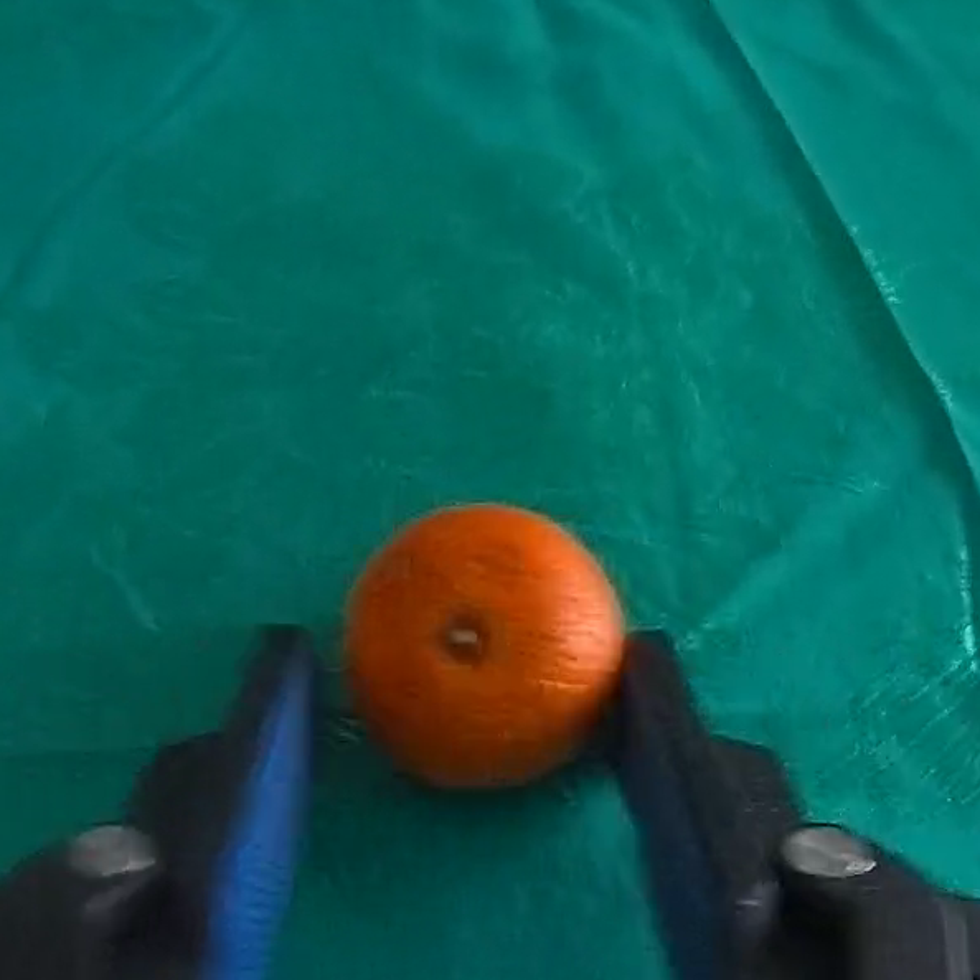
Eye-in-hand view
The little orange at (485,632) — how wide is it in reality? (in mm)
around 31 millimeters

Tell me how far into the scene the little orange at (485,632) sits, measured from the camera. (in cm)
around 10.9 centimeters

